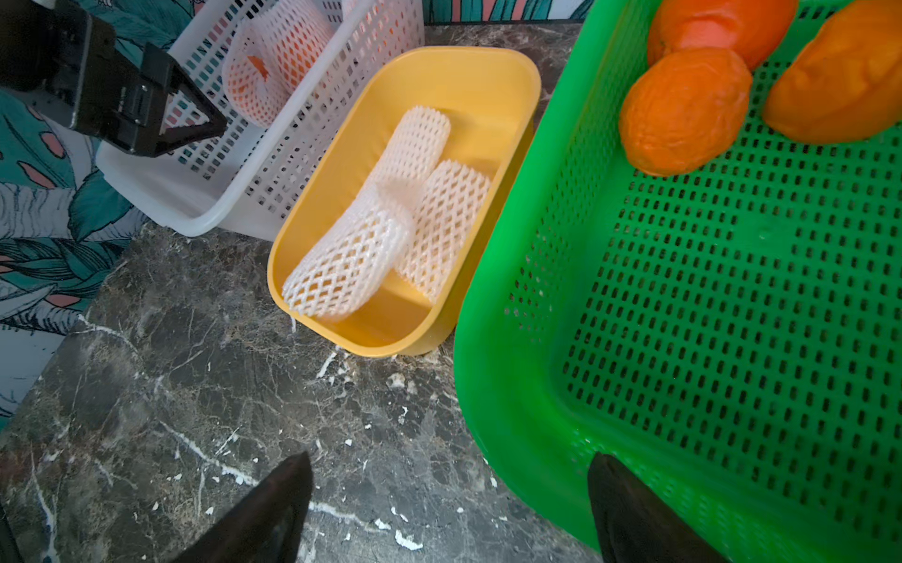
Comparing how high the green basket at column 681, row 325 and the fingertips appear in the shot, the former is higher.
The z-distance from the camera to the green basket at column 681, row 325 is 20.2cm.
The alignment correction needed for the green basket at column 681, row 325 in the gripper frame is 14.9cm right and 2.2cm down.
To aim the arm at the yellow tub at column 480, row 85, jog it 2.7cm right and 11.4cm up.
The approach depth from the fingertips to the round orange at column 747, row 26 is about 17.9cm.
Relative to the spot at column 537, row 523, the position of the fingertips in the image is higher.
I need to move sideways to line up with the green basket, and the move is 14.9cm right.
